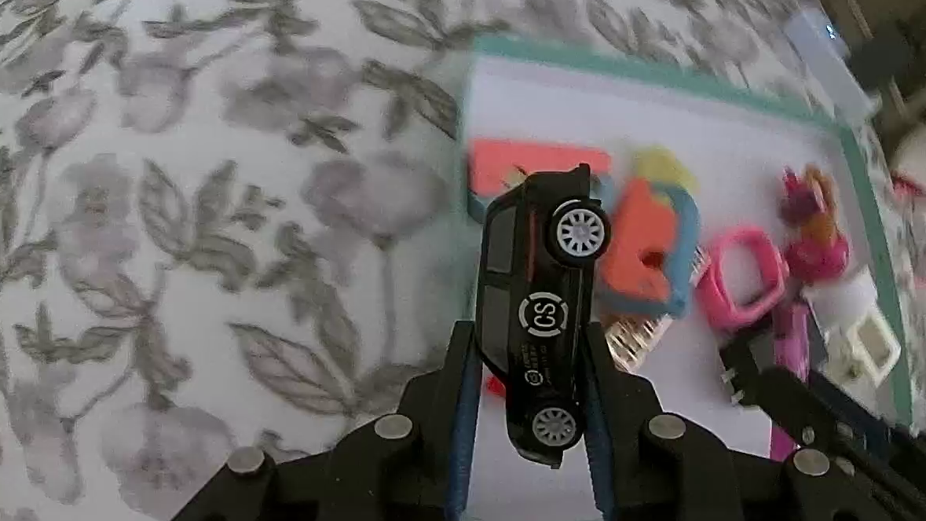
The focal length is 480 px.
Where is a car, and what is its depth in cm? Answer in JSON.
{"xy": [544, 238], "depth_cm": 9.7}
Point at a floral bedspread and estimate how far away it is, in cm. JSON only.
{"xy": [177, 86], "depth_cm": 20.9}
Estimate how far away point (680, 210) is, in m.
0.220
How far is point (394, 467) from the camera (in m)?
0.071
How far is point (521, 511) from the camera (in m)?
0.180
